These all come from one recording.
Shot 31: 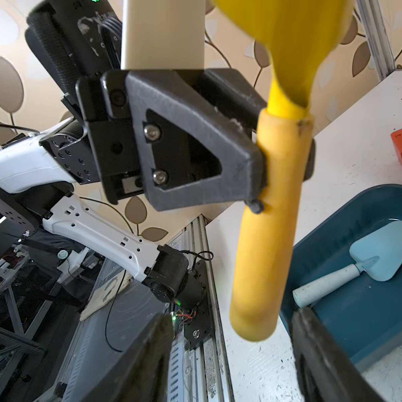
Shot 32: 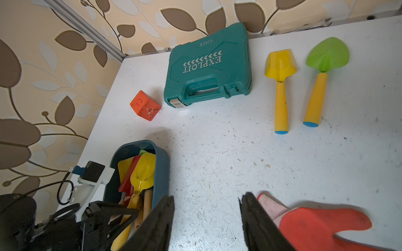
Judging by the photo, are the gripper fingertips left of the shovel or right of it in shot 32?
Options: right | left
left
